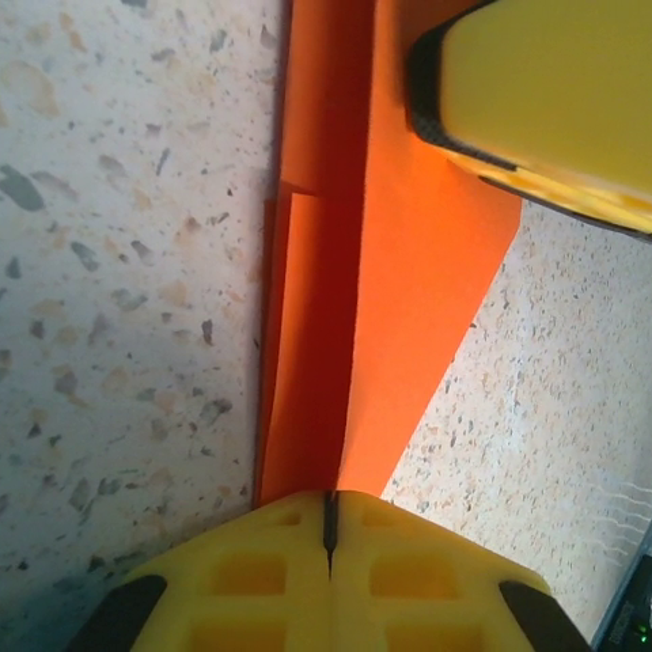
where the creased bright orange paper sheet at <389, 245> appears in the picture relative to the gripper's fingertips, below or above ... Above.
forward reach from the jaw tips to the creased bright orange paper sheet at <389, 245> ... 1.0 in.
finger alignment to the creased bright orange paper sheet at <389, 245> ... 0.4 in to the right; 1.6 in up.
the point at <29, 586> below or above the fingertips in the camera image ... Below.
